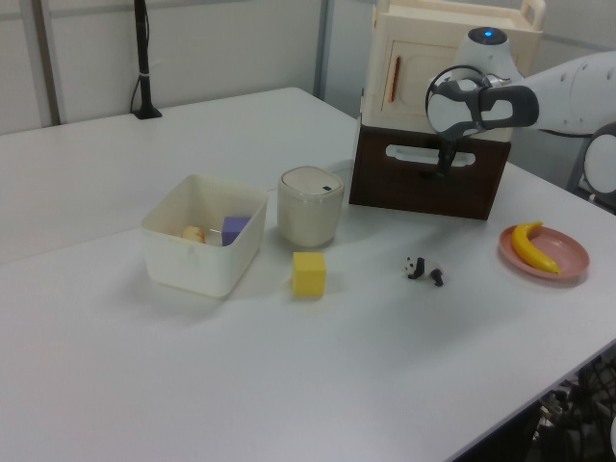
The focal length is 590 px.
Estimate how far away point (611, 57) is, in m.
0.749
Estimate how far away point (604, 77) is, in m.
0.737
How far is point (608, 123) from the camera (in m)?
0.753
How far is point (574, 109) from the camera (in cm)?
79.0
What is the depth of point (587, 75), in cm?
76.4
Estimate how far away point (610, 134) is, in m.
0.668
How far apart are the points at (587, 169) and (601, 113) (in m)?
0.101
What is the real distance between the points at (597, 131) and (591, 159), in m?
0.127
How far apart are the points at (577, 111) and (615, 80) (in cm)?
7.0
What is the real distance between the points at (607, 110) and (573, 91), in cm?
6.1
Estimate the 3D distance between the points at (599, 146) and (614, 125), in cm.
2.8
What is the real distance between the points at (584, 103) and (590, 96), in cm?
1.3
